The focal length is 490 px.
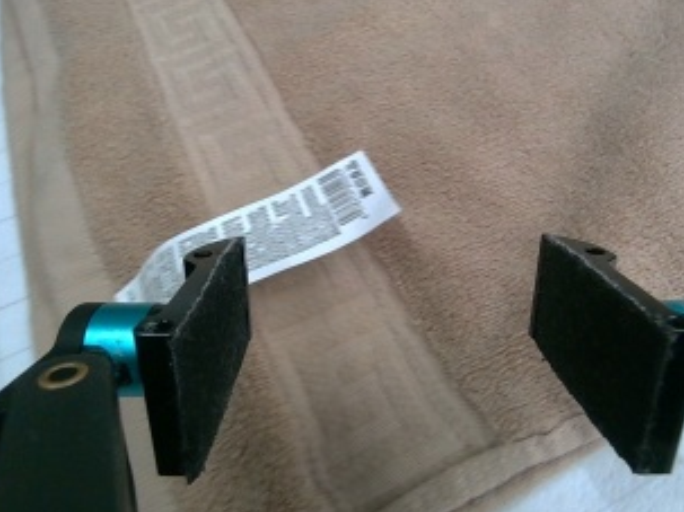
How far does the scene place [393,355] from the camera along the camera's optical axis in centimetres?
14.7

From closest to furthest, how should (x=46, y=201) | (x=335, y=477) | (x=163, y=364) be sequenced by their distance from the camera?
1. (x=163, y=364)
2. (x=335, y=477)
3. (x=46, y=201)

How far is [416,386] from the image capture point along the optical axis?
142 millimetres

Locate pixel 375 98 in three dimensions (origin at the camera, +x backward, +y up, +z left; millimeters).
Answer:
(-205, 66, -14)

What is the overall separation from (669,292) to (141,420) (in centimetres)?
16.0

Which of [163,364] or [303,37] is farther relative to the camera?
[303,37]

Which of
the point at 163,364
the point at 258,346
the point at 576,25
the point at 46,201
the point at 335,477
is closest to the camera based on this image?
the point at 163,364

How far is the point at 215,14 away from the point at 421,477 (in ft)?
0.758

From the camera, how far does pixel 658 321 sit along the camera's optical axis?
70 millimetres

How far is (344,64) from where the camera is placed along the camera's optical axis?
0.218 m

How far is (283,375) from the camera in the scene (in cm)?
14.6

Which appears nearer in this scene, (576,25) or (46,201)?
(46,201)

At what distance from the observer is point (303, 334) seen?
0.152 meters

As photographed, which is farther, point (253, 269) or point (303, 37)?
point (303, 37)

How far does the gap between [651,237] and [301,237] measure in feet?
0.379

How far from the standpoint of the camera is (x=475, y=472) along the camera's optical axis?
129 millimetres

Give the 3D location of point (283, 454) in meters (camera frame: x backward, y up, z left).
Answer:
(-0.134, -0.054, 0.016)

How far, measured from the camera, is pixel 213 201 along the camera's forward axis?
0.182 metres

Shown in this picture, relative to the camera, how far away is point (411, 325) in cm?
15.1

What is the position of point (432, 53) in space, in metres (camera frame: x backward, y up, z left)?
(-0.218, 0.091, -0.040)

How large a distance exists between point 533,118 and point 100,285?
0.568 ft

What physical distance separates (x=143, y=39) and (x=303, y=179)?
12.6 cm

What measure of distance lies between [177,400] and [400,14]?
8.70 inches
